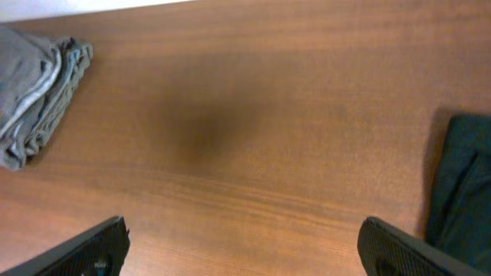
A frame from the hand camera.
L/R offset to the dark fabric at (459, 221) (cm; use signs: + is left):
-22
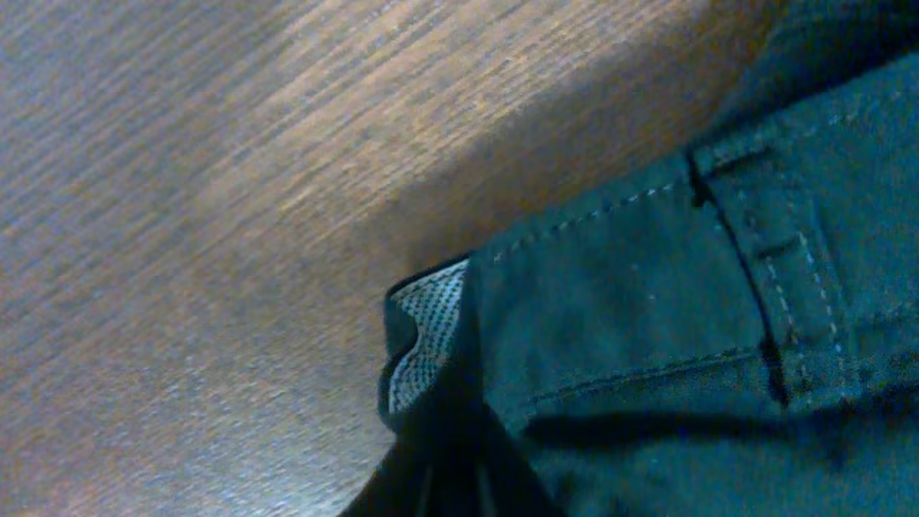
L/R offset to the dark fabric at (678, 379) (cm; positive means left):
-5
